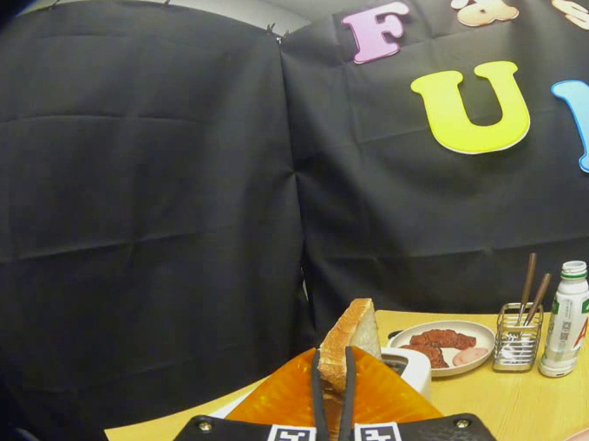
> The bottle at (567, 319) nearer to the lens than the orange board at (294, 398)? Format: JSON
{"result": false}
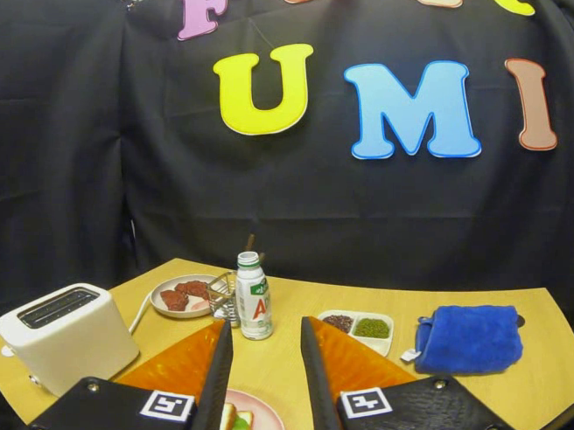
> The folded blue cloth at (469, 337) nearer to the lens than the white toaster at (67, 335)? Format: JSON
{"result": false}
